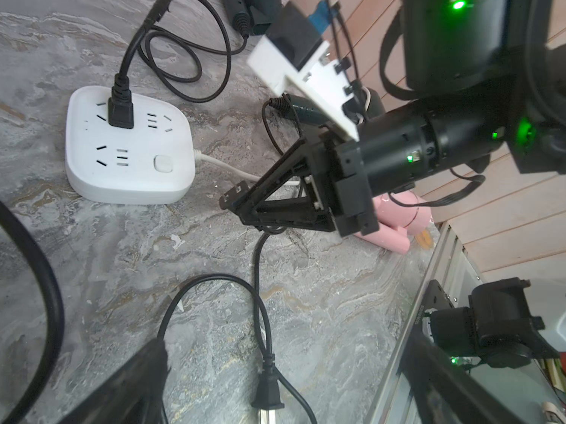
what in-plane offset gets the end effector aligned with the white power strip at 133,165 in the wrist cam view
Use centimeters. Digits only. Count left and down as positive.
(12.8, -1.8)
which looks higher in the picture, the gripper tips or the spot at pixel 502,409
The gripper tips
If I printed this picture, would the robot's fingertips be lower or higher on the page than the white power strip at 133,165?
Lower
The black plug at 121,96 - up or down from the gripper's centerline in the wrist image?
up
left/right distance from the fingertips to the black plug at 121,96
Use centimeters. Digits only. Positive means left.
13.2
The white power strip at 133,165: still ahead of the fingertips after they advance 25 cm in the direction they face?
No
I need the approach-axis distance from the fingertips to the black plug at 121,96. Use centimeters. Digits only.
15.4
